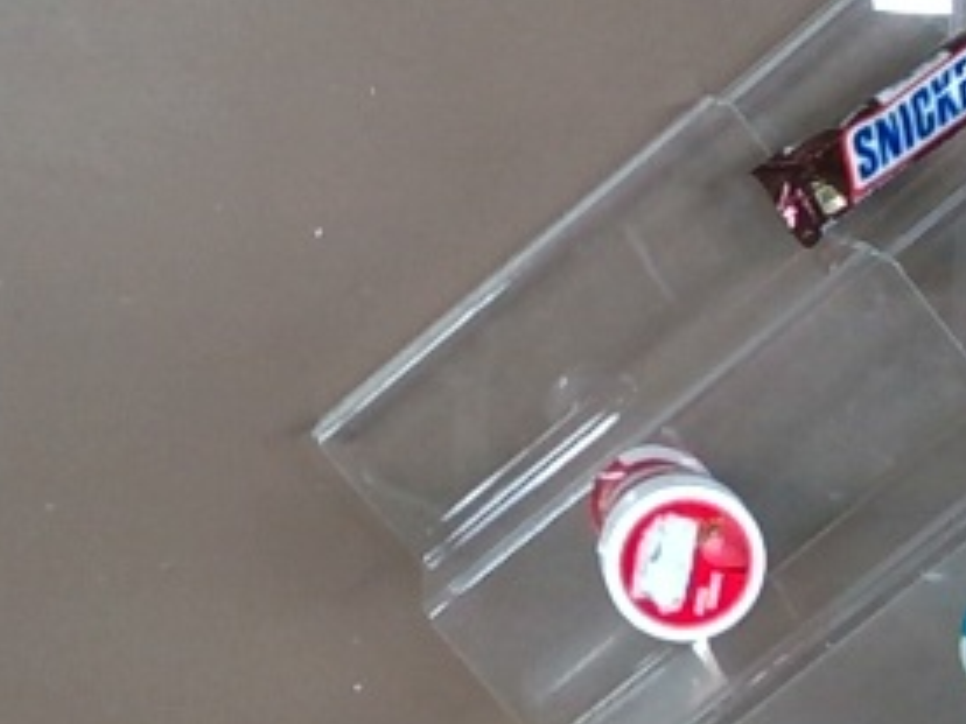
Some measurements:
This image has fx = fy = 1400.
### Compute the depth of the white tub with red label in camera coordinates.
41.0cm

